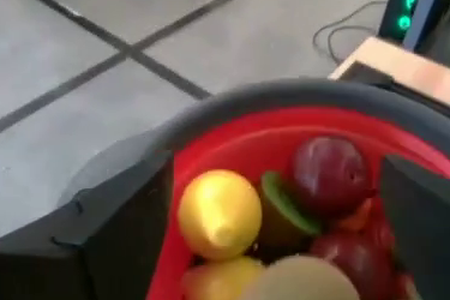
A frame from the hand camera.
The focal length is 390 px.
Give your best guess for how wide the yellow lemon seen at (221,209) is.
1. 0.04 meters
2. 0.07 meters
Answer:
1.
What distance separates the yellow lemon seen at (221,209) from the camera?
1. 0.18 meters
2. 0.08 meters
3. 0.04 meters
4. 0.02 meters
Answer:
1.
